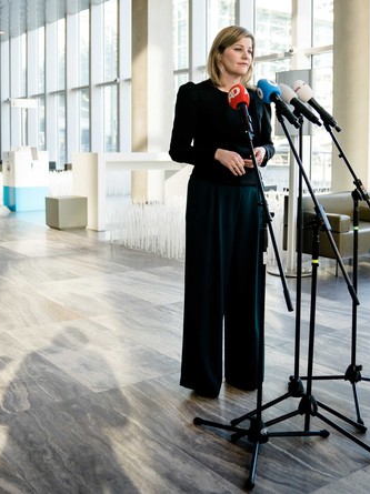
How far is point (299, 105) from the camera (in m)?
2.89
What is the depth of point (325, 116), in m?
3.08
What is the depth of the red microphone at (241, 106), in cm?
271.3
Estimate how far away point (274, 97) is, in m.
2.87
